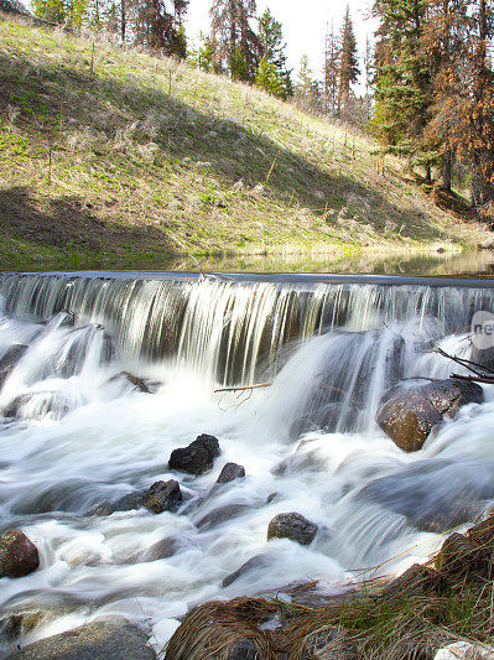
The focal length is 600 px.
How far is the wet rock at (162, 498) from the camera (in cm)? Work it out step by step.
Opposite edges: (141, 498), (183, 498)
Physical size ≈ 35.1 cm
Size in the image = 183 - 141 = 42 px
Distance from the camera = focal length * physical size / size in the image = 600 * 35.1 / 42 = 501.4 cm
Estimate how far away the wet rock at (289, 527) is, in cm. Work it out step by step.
Opposite edges: (268, 523), (317, 531)
Physical size ≈ 35.6 cm
Size in the image = sqrt((317 - 268)^2 + (531 - 523)^2) = 50 px
Distance from the camera = focal length * physical size / size in the image = 600 * 35.6 / 50 = 427.2 cm
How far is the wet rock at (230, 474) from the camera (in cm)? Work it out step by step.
Opposite edges: (216, 480), (245, 470)
Physical size ≈ 28.2 cm
Size in the image = sqrt((245 - 216)^2 + (480 - 470)^2) = 31 px
Distance from the camera = focal length * physical size / size in the image = 600 * 28.2 / 31 = 545.8 cm
